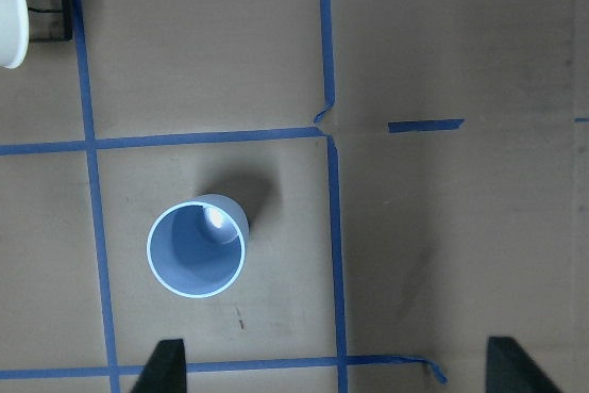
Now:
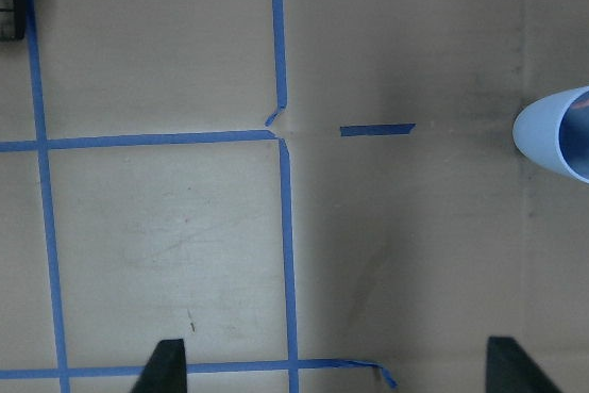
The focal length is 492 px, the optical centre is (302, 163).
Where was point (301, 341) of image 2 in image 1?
[349, 337]
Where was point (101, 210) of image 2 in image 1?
[150, 209]
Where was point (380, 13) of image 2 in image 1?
[428, 7]
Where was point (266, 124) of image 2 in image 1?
[314, 121]
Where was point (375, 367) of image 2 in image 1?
[424, 363]
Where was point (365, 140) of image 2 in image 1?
[413, 135]
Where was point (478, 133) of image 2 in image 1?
[528, 127]
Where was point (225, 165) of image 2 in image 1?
[273, 163]
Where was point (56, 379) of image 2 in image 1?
[106, 377]
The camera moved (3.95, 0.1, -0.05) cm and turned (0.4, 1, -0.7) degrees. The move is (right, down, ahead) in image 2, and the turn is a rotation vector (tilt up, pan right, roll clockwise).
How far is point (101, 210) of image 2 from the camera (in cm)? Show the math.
In image 1: (150, 209)
Lens distortion: small
Corrected for the turn = (150, 209) rotated by (-0.4, -1, 0.7) degrees = (140, 211)
Shift in x = 140 - 101 = 39 px
Pixels from centre = 140 - 302 = -162 px
Depth = (focal length * move right - pixels from centre * move ahead) / shift = (492 * 3.95 - (-162) * (-0.05)) / 39 = (1943.4 - 8.1) / 39 = 1935.3 / 39 = 49.6 cm
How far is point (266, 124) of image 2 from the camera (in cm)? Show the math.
In image 1: (314, 121)
Lens distortion: small
Corrected for the turn = (314, 121) rotated by (-0.4, -1, 0.7) degrees = (306, 125)
Shift in x = 306 - 266 = 40 px
Pixels from centre = 306 - 302 = 4 px
Depth = (focal length * move right - pixels from centre * move ahead) / shift = (492 * 3.95 - 4 * (-0.05)) / 40 = (1943.4 - (-0.2)) / 40 = 1943.6 / 40 = 48.6 cm
